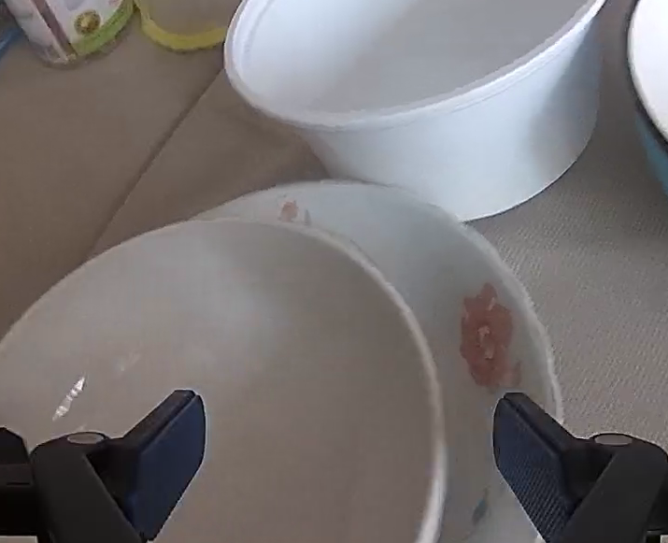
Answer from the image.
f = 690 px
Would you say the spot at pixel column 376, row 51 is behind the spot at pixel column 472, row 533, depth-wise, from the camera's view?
Yes.
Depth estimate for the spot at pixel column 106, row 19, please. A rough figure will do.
44 cm.
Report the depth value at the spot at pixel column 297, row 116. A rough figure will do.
21 cm.
